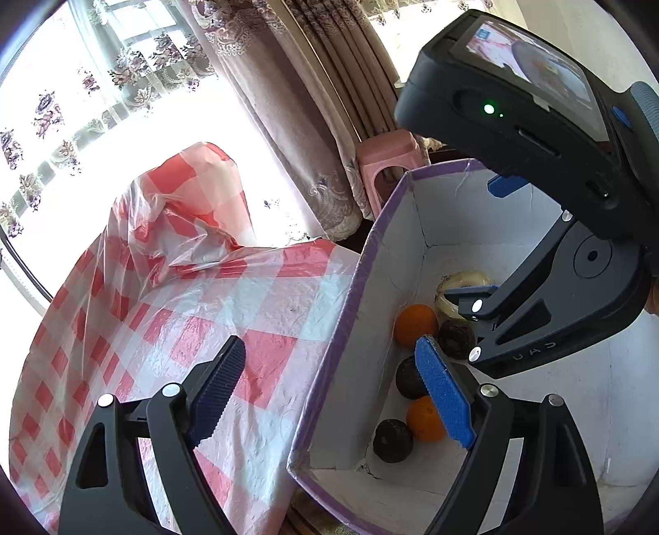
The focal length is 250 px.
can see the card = Nope
viewer distance to the fruits seen at (417, 325) = 22.2 centimeters
the point at (171, 227) distance to camera = 29.2 centimeters
red-and-white checked plastic cloth (x, y) = (197, 313)
